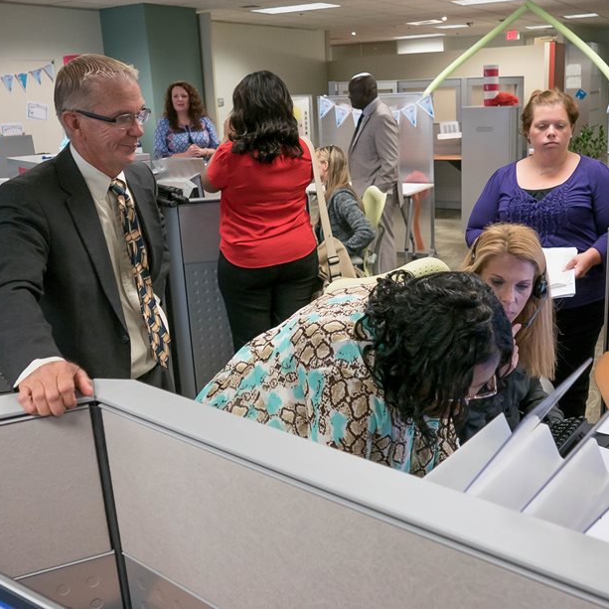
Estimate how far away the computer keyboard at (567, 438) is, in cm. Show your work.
Edges: (564, 418), (564, 458)
Physical size ~ 9.3 cm
Size in pixels = 458 - 418 = 40 px
Focal length ~ 710 px
Depth = focal length * physical size / size in pixels = 710 * 9.3 / 40 = 165.1 cm
